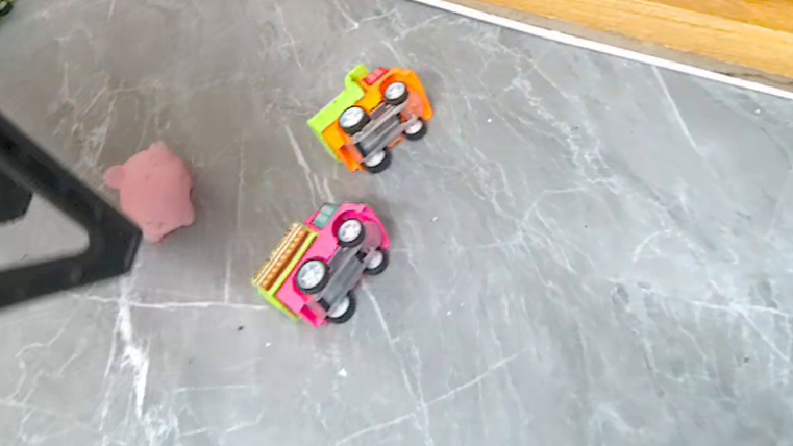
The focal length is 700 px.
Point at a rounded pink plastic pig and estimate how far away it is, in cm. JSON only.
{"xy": [153, 181], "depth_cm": 32.0}
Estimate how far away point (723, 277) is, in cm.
26.2
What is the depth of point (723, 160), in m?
0.29
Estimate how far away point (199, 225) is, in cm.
33.0
